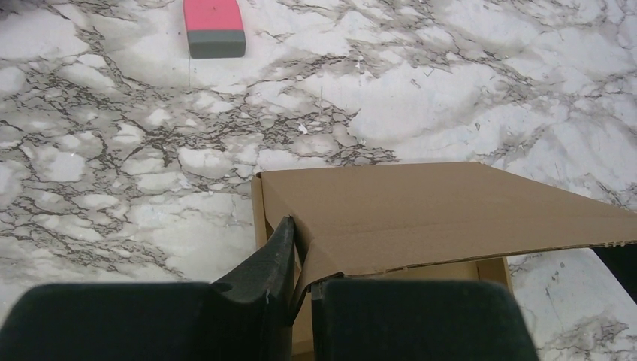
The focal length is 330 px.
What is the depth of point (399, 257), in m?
0.110
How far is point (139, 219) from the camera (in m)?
0.227
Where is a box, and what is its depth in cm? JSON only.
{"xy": [430, 221], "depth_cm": 15.6}
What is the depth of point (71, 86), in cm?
23.0
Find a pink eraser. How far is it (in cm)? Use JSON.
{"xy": [215, 33], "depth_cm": 24.6}
